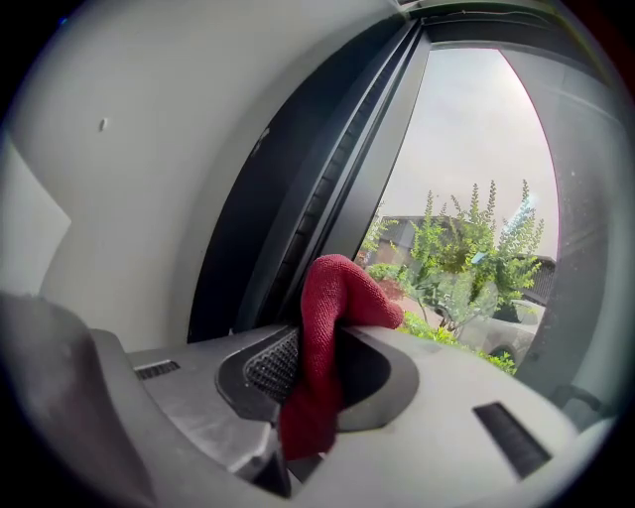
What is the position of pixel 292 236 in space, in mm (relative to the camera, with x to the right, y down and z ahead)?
(-18, -8, 92)

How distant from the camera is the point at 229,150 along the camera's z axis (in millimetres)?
84

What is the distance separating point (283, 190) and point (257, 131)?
0.050 meters

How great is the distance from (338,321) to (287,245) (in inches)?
2.37

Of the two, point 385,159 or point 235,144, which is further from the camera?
point 385,159

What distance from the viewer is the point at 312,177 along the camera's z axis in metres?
0.093

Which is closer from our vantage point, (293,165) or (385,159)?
(293,165)

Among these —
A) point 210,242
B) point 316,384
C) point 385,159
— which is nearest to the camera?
point 316,384

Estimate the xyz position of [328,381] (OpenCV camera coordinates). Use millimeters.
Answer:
(5, 83, 76)

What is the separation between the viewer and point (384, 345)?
0.198 ft

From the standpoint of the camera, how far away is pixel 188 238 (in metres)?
0.085

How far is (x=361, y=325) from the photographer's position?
0.291 ft

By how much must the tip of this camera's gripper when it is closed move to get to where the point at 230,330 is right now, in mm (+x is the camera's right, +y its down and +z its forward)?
(-74, 21, 8)

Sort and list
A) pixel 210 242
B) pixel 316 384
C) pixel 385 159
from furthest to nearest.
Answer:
pixel 385 159, pixel 210 242, pixel 316 384

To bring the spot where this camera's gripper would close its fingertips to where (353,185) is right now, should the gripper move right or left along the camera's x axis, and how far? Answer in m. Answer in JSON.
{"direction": "right", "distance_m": 0.034}

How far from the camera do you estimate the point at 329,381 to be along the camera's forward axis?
77 mm

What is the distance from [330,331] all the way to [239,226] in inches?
3.78

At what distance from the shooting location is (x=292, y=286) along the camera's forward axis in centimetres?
10.4

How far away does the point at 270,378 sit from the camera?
0.198ft

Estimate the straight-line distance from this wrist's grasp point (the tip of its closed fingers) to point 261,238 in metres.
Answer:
0.072

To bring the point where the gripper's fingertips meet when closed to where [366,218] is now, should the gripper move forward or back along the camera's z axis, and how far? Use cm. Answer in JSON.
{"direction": "forward", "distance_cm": 3.9}

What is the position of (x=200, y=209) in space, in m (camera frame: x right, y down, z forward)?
(-0.083, -0.028, 0.086)

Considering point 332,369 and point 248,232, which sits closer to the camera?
point 332,369

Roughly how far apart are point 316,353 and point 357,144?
15.0 centimetres

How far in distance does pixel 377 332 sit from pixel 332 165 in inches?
4.36

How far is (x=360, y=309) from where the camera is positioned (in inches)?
3.67

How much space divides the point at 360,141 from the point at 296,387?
0.621 ft
